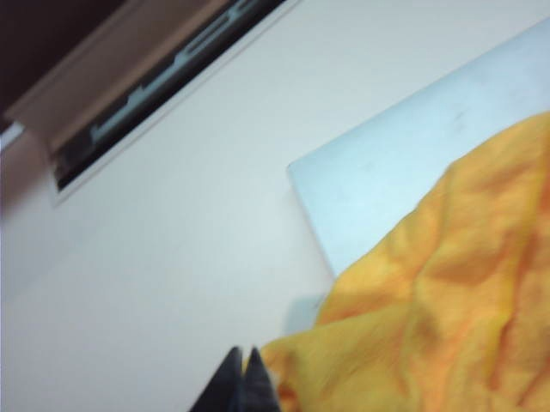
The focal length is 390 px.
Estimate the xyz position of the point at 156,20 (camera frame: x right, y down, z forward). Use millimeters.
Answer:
(-141, -211, 442)

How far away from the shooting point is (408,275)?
21.0 centimetres

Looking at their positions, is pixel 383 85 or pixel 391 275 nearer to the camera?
pixel 391 275

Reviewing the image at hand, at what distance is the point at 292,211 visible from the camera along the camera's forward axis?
30.6 centimetres

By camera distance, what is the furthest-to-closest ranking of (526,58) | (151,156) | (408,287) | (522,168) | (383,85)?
(151,156), (383,85), (526,58), (408,287), (522,168)

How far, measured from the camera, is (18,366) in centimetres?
37.2

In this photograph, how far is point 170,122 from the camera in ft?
1.33

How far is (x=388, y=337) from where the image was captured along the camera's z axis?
0.623ft

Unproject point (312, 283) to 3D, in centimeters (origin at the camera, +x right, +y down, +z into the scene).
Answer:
(2.1, 5.5, 27.9)

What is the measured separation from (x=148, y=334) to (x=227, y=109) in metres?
0.21

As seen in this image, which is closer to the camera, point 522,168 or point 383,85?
point 522,168

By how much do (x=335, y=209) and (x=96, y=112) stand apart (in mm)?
348

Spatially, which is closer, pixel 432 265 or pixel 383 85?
pixel 432 265

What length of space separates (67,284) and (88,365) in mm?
87

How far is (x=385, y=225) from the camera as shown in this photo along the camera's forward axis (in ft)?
0.82

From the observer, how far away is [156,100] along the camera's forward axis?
0.43 m

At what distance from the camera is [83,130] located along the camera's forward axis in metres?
0.47

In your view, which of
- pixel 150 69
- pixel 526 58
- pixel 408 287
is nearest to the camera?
pixel 408 287

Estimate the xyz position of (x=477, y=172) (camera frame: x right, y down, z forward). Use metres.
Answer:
(0.095, -0.017, 0.191)

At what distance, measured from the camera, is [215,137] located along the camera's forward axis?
37.0 centimetres

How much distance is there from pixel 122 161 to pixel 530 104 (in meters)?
0.37

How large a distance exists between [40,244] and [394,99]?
1.272ft

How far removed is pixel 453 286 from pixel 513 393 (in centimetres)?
5.2
